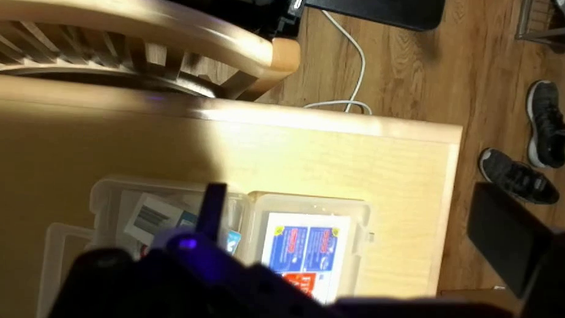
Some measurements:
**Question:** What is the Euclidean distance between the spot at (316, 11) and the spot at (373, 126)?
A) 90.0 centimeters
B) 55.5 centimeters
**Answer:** A) 90.0 centimeters

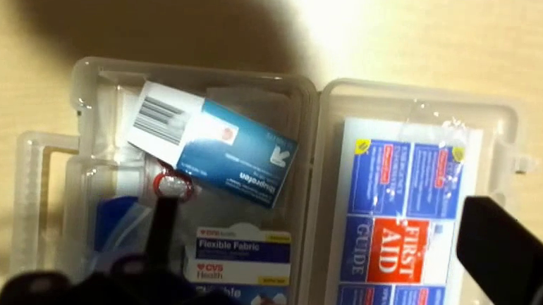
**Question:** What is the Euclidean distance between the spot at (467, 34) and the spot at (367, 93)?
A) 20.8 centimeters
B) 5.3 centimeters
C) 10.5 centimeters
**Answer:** C) 10.5 centimeters

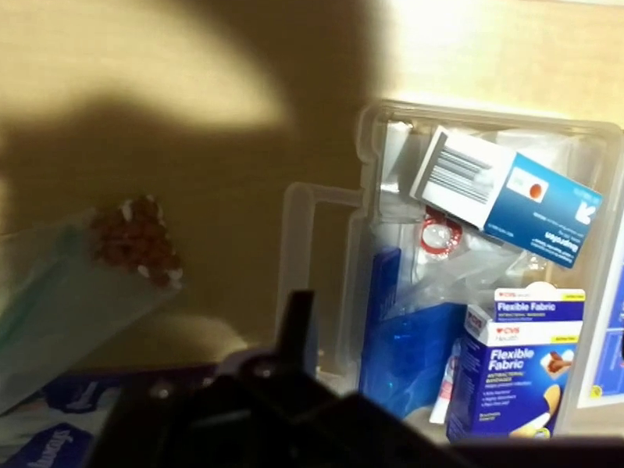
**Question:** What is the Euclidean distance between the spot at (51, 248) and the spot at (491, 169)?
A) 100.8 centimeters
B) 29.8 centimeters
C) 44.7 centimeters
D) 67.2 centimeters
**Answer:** B) 29.8 centimeters

